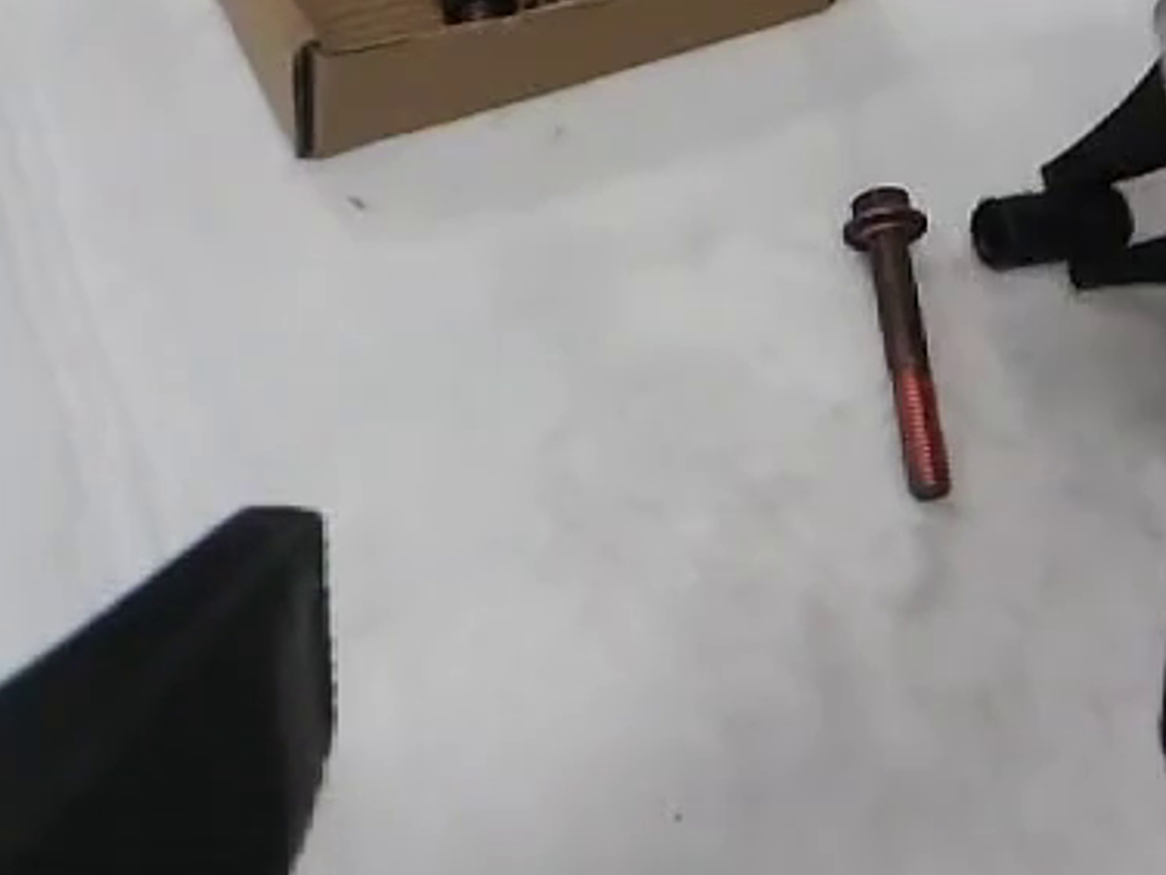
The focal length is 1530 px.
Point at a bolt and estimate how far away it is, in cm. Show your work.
Pixel: (882, 228)
Edges: (881, 187), (910, 493)
Span in the image = √((910 - 881)² + (493 - 187)²) = 307 px
Real span ≈ 7.3 cm
Depth = focal length × real span / span in the image = 1530 × 7.3 / 307 = 36.4 cm
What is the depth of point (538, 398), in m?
0.326
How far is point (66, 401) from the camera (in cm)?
30.2
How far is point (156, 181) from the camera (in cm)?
33.4
